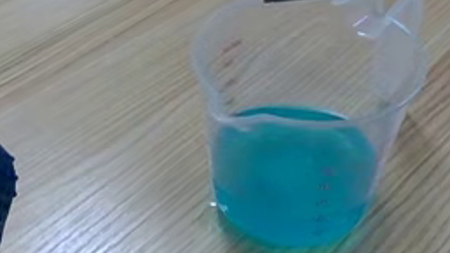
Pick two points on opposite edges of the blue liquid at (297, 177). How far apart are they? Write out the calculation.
True size ≈ 6.8 cm
Edge pixels: (215, 177), (374, 177)
Size in the image = 374 − 215 = 159 px
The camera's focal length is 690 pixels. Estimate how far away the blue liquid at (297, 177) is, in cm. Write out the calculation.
Distance from the camera = focal length × true size / size in the image = 690 × 6.8 / 159 = 29.5 cm
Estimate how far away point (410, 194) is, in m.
0.336
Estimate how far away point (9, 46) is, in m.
0.426
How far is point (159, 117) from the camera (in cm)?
37.6
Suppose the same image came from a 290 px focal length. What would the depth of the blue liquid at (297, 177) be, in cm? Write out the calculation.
Distance from the camera = focal length × true size / size in the image = 290 × 6.8 / 159 = 12.4 cm
